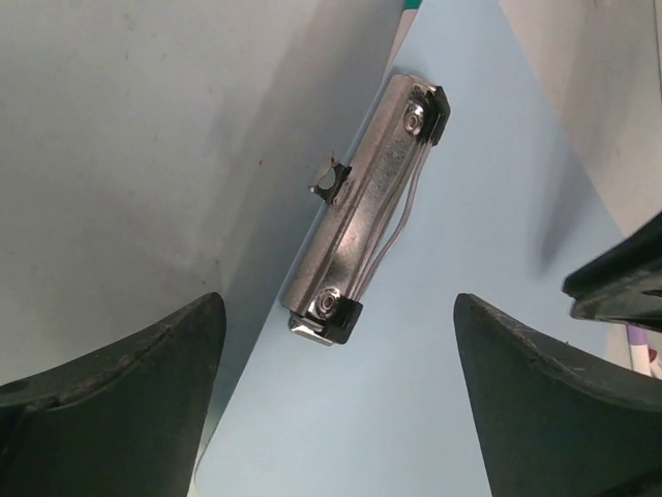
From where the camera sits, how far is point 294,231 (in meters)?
0.169

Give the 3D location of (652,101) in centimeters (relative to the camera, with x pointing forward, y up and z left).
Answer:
(34.3, 11.5, -25.3)

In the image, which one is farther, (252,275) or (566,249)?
(566,249)

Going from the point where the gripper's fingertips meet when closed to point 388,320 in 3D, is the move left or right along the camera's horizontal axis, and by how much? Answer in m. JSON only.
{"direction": "right", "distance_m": 0.025}

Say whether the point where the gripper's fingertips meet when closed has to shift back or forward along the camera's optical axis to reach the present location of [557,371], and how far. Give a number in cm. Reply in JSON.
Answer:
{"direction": "back", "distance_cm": 6.8}

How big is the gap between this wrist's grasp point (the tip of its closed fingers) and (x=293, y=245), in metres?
0.032

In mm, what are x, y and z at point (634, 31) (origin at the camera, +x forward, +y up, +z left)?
(309, 154, -216)

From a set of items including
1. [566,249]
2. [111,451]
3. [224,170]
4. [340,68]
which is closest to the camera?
[111,451]

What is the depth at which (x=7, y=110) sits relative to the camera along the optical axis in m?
0.115

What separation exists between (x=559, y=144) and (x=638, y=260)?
0.290 feet

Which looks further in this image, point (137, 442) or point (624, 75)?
point (624, 75)

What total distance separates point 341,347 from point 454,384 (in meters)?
0.085

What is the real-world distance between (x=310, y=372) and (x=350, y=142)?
94 mm

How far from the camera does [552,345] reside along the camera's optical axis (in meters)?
0.096

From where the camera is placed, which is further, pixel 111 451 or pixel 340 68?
pixel 340 68

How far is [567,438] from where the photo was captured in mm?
74

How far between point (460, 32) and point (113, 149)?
0.163 m

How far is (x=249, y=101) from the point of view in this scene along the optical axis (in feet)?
0.498

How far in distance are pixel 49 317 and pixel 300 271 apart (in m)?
0.076

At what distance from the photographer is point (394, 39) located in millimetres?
184

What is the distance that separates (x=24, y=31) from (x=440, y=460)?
253 mm

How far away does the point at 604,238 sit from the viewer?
1.060 ft

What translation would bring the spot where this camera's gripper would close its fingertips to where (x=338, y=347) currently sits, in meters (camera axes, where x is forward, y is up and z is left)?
(0.039, -0.024, -0.002)

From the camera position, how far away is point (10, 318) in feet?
0.397

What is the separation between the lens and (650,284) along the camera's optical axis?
0.702 ft

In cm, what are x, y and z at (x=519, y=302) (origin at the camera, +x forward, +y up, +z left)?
(26.5, -3.3, -11.4)

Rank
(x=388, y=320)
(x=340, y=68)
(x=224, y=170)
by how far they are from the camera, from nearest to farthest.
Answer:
(x=224, y=170), (x=340, y=68), (x=388, y=320)
